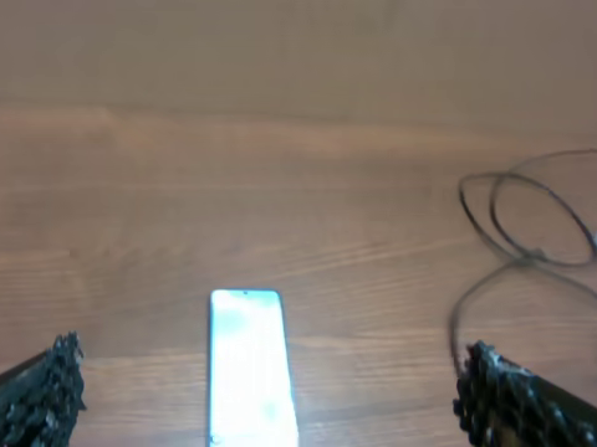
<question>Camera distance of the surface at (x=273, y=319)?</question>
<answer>It's about 0.418 m away.</answer>
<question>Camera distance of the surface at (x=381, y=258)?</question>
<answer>It's about 0.512 m away.</answer>
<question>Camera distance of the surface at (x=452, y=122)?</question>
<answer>It's about 0.751 m away.</answer>
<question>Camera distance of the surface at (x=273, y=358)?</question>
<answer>It's about 0.392 m away.</answer>
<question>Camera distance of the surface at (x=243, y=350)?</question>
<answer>It's about 0.390 m away.</answer>
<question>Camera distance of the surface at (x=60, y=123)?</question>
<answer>It's about 0.532 m away.</answer>
